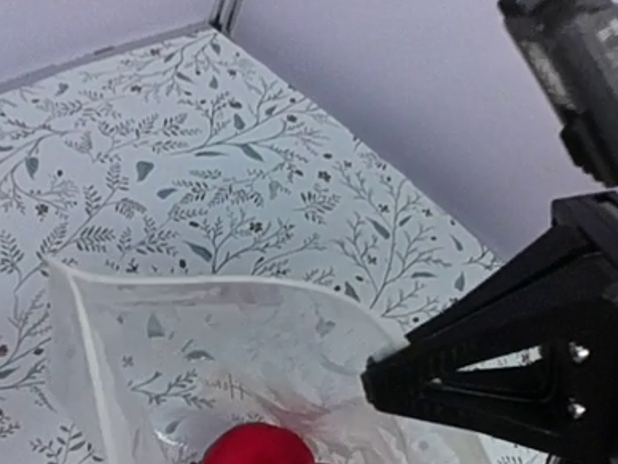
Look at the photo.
Query: How far from pixel (x=125, y=85) is pixel (x=31, y=208)?
Options: 0.620 meters | 0.135 meters | 0.224 meters | 0.373 meters
Result: 0.224 meters
Query: Calculate the distance from pixel (x=249, y=34) to pixel (x=491, y=78).
Options: 0.086 meters | 0.399 meters | 0.857 meters | 0.186 meters
Result: 0.399 meters
Query: Can you tell how far pixel (x=249, y=34) is from the camera?
Options: 1.184 meters | 0.827 meters
Result: 0.827 meters
Query: With pixel (x=32, y=131) as zero, what's the depth of pixel (x=125, y=85)?
Options: 0.023 meters | 0.047 meters | 0.096 meters | 0.194 meters
Result: 0.096 meters
Query: depth check: pixel (x=571, y=80) beyond pixel (x=31, y=208)?
Options: Yes | No
Result: No
Query: What's the camera depth reading for pixel (x=491, y=78)?
Options: 0.367 meters | 0.618 meters
Result: 0.618 meters
Query: What is the distance between the camera and pixel (x=207, y=147)?
Options: 0.604 meters | 2.518 meters | 1.233 meters
Result: 0.604 meters
